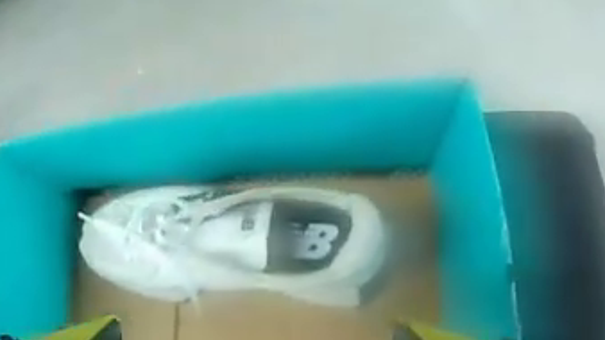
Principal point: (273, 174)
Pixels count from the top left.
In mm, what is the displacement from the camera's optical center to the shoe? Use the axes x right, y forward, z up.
(-68, 281, -45)
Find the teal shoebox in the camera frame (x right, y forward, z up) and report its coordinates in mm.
(116, 253, 43)
